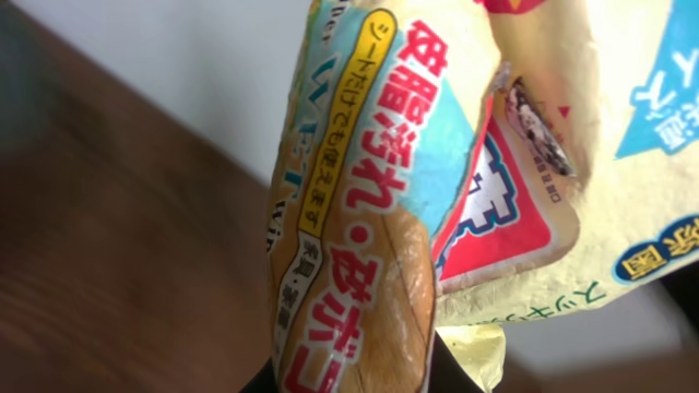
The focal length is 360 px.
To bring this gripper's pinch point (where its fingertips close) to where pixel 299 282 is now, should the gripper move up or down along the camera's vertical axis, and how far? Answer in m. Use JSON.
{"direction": "up", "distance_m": 0.019}

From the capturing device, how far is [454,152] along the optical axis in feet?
0.211

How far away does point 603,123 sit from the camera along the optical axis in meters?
0.082

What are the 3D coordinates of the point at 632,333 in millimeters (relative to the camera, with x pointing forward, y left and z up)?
(867, -695, -336)

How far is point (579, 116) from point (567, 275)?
43 millimetres

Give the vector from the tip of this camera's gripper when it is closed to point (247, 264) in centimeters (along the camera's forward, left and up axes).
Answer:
(44.1, 15.7, -6.8)

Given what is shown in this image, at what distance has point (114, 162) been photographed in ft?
1.528

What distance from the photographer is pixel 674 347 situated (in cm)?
87.7

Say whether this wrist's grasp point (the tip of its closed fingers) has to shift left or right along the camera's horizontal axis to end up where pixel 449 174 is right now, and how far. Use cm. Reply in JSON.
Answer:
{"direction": "right", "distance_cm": 1.8}

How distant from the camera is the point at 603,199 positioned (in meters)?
0.087

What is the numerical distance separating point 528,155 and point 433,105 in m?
0.041

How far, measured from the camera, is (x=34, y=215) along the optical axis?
1.246ft

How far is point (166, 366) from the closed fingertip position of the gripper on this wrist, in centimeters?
40.4

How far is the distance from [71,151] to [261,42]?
274 mm

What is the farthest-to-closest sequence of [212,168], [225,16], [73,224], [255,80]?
[212,168]
[255,80]
[225,16]
[73,224]

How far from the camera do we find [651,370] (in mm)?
878

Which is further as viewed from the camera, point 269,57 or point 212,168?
point 212,168

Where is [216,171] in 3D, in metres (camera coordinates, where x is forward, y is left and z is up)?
(0.576, 0.219, 0.042)

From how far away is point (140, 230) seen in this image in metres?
0.449

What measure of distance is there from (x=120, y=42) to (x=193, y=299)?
368mm

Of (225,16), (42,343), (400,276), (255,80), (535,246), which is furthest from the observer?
(255,80)

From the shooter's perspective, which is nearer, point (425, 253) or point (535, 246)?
point (425, 253)

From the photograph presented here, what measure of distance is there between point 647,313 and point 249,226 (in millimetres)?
909

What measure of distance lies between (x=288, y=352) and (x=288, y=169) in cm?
3.4

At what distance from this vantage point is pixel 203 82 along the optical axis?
51.5cm

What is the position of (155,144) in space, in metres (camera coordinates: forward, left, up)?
(0.521, 0.289, 0.078)

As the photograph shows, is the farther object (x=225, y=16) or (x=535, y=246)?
(x=225, y=16)
